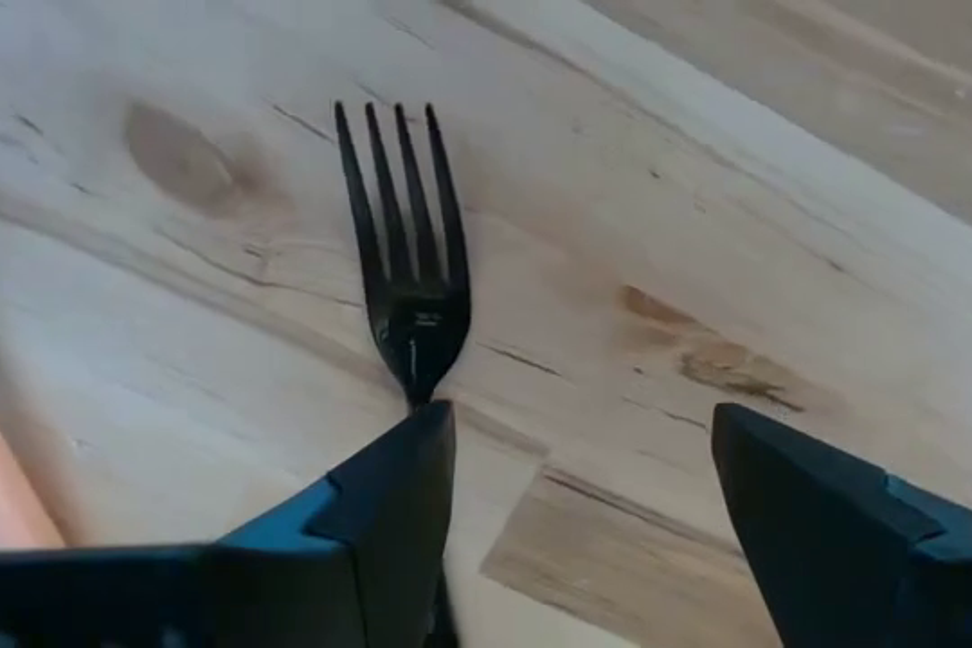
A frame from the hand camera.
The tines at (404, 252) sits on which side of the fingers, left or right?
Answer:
left
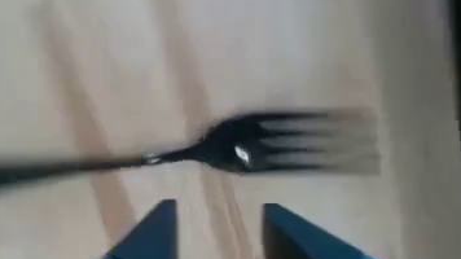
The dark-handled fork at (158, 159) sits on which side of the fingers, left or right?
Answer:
left
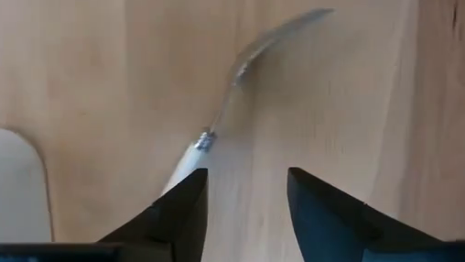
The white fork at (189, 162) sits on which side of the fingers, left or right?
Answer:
left
